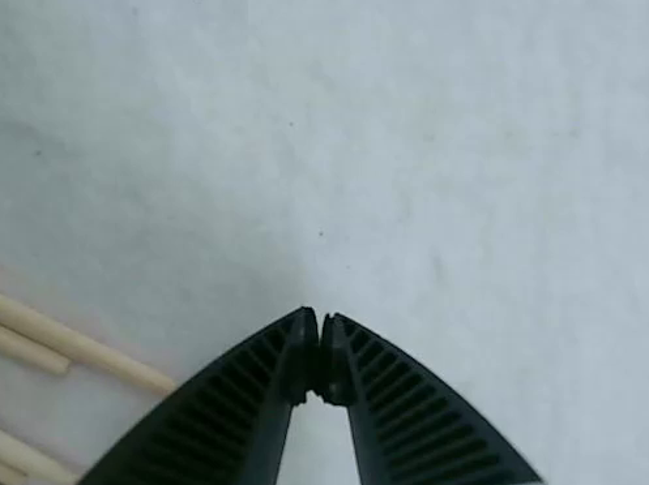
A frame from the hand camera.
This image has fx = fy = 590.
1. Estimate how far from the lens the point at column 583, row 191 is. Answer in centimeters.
Roughly 14.8 centimeters.
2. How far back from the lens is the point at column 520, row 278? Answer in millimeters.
Somewhere near 147 millimeters.
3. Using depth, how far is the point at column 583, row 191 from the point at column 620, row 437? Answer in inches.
2.6 inches or so.
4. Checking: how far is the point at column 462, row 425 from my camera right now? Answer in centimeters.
Estimated at 9.7 centimeters.
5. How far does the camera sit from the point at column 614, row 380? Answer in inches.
It's 5.8 inches away.
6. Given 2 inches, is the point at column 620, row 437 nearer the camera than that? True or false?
False
